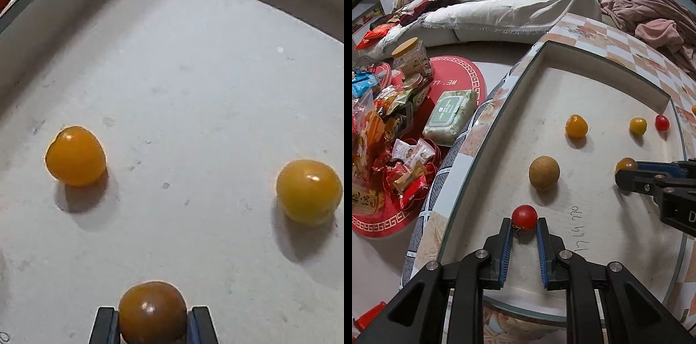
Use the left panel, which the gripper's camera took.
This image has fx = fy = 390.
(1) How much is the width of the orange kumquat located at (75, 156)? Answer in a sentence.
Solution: It measures about 2.2 centimetres.
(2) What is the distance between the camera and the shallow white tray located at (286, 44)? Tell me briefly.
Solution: Somewhere near 14.4 centimetres.
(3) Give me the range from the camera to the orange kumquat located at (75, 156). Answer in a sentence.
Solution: The depth is 13.5 centimetres.
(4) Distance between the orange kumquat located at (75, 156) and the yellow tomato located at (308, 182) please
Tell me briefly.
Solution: Approximately 7.9 centimetres.
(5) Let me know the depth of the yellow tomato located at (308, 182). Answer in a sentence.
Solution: The depth is 11.1 centimetres.
